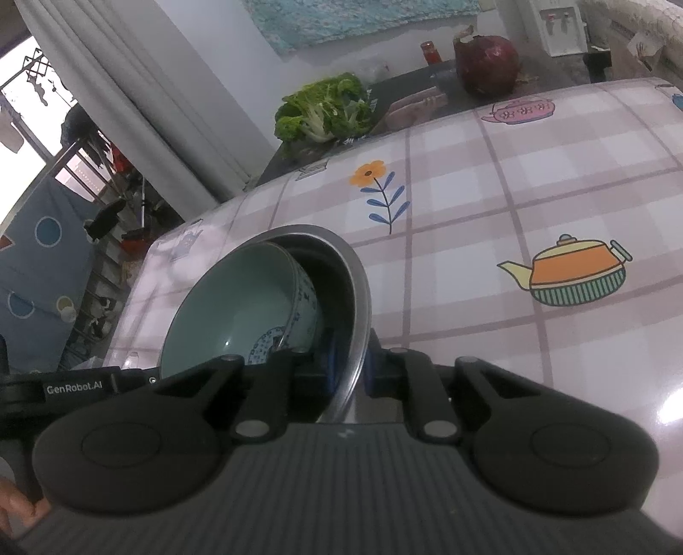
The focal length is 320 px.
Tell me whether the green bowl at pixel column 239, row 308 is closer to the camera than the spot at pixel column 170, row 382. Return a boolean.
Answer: false
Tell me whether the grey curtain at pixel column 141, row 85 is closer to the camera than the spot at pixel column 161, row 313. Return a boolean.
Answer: false
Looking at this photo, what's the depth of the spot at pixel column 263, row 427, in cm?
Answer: 5.7 centimetres, roughly.
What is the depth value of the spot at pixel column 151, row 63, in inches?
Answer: Looks like 45.8 inches.
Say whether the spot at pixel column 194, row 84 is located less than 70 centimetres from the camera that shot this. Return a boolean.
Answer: false
